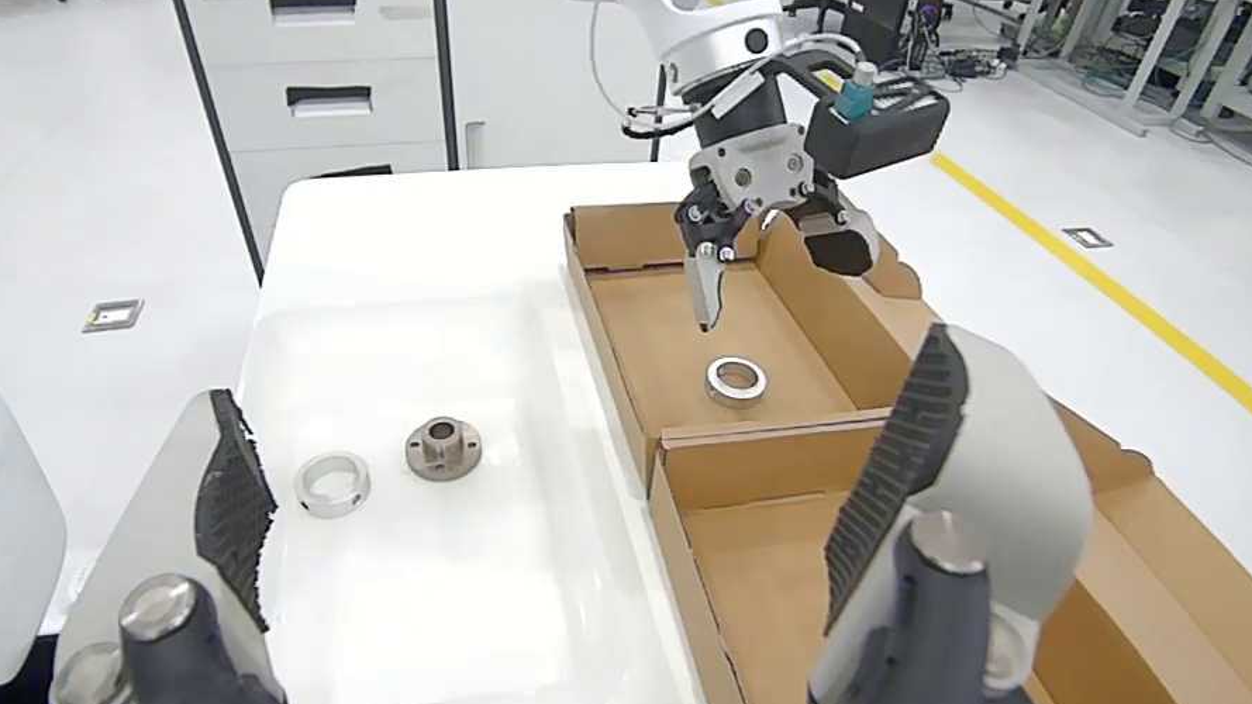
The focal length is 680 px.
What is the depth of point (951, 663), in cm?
7.0
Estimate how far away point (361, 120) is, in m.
1.102
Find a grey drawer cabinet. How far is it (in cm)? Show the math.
Location: (316, 55)
Opposite edges: (204, 102), (448, 28)
Size in pixels = sqrt((448 - 204)^2 + (102 - 28)^2) = 255 px
Real size ≈ 38.7 cm
Depth = focal length * real size / size in pixels = 680 * 38.7 / 255 = 103.2 cm
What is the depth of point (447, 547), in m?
0.449
